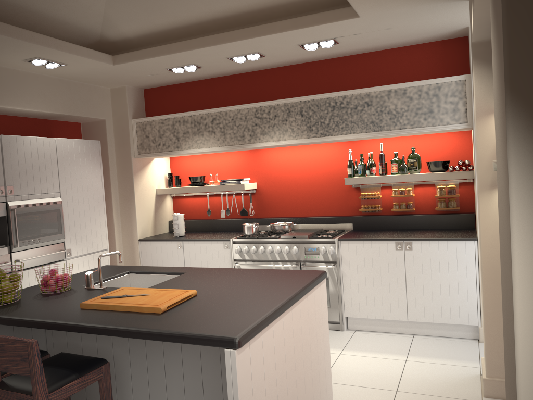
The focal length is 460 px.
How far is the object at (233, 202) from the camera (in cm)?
631.3
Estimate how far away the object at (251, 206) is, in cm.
620.9
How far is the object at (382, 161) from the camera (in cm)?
529.6
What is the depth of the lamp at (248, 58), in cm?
489.1
